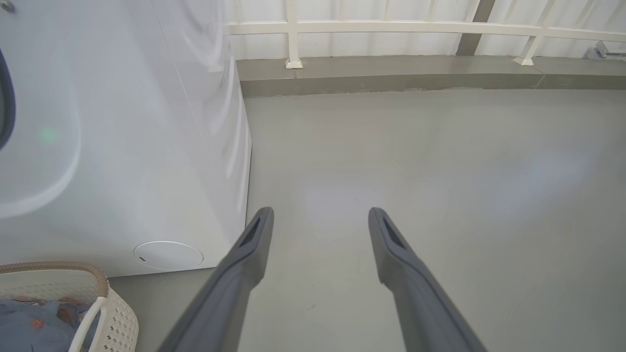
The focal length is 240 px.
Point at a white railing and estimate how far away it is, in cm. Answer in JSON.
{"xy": [391, 27], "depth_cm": 93.5}
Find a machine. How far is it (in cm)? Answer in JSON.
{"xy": [122, 146], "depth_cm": 23.8}
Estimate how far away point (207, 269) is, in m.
0.452
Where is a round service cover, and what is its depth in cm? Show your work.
Pixel: (167, 254)
Endpoints: (134, 256), (203, 256)
Size in pixels = 203 − 134 = 69 px
Real size ≈ 10.5 cm
Depth = focal length × real size / size in pixels = 240 × 10.5 / 69 = 36.5 cm
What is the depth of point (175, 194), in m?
0.292
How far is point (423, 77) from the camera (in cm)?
99.6
